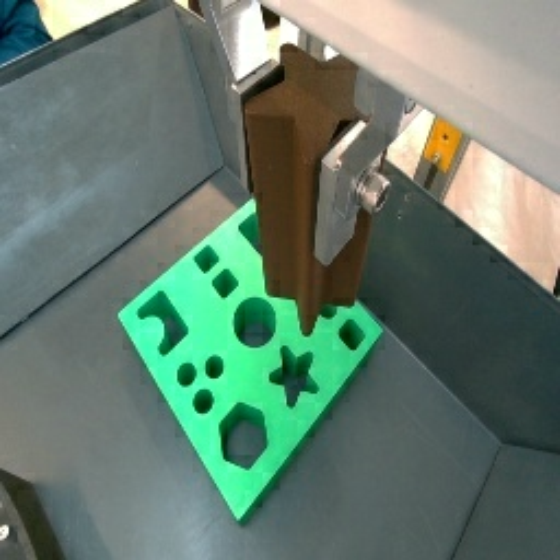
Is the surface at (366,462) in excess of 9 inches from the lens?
yes

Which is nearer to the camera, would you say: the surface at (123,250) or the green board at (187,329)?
green board at (187,329)

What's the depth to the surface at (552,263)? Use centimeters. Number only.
53.5

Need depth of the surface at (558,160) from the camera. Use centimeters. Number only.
6.3

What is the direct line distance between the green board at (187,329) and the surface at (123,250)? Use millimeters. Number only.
173

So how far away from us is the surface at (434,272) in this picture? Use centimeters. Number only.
39.0

